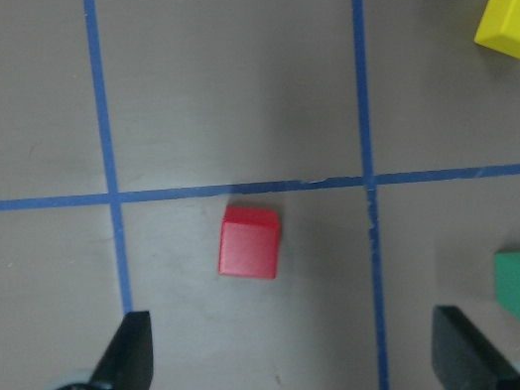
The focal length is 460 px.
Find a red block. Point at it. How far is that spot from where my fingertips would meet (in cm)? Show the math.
Where the fingertips would meet: at (288, 318), depth ≈ 16.0 cm
Red block: at (251, 230), depth ≈ 38.0 cm
Forward = object depth - fingertip depth = 38.0 - 16.0 = 22.0 cm
Right of the fingertips ≈ -1.3 cm
Down from the fingertips ≈ 0.6 cm
Distance = √(forward² + right² + down²) = √(22.0² + (-1.3)² + 0.6²) = 22.0 cm
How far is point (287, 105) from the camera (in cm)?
41.9
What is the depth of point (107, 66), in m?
0.414
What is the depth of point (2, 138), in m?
0.420
